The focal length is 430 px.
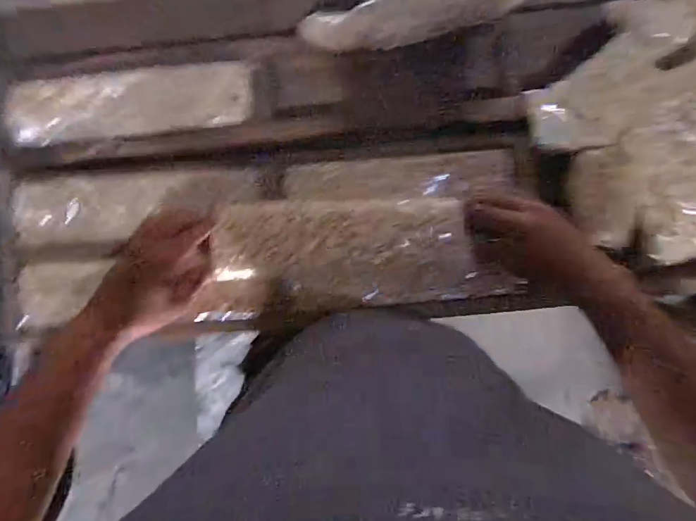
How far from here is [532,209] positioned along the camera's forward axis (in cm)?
48.4

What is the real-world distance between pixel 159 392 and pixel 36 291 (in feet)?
3.12

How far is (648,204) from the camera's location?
0.52 meters

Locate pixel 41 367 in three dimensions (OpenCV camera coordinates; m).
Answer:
(-0.284, 0.100, 0.401)

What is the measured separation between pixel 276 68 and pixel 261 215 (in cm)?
19.4

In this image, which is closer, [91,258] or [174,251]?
[174,251]

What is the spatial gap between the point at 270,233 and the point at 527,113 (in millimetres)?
346

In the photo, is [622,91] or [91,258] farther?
[91,258]

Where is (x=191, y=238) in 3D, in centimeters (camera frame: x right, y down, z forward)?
(-17.9, -2.5, 49.4)

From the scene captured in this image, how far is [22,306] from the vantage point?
0.50m

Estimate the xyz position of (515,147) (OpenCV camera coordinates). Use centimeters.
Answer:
(20.9, -14.1, 53.9)

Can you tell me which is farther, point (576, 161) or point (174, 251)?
point (576, 161)

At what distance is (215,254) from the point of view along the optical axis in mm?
501

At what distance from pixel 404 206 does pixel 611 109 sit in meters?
0.27

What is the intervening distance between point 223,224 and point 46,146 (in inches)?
9.07

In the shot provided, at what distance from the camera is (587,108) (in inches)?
20.39

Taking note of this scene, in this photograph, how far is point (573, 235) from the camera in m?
0.47

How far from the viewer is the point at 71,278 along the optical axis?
54.5 cm

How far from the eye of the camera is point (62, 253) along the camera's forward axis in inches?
20.98

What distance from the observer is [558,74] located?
0.52 metres

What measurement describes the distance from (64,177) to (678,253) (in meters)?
0.75
